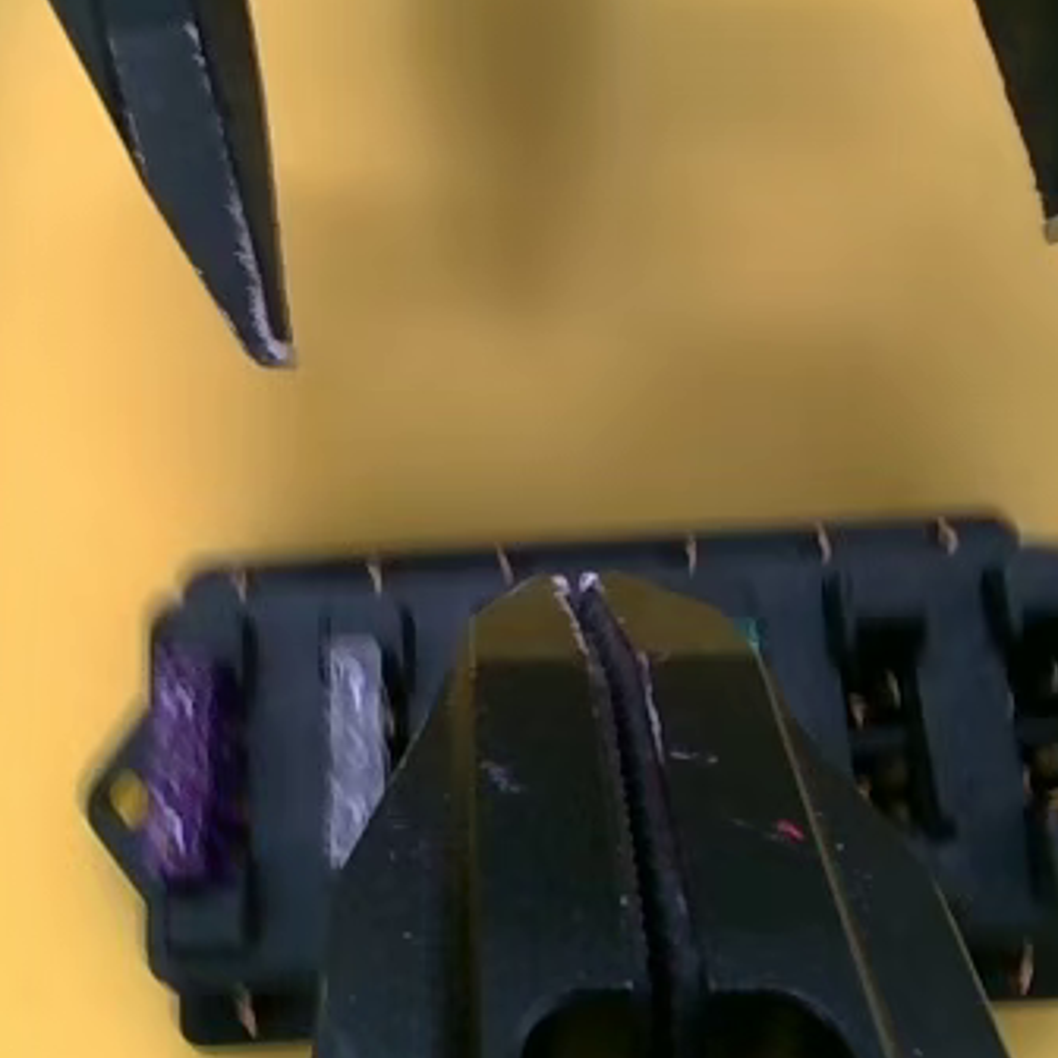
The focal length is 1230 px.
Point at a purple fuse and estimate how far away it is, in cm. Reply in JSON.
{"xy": [193, 817], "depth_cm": 10.8}
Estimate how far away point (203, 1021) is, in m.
0.120
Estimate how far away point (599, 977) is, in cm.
5.7
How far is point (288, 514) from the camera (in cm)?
14.4
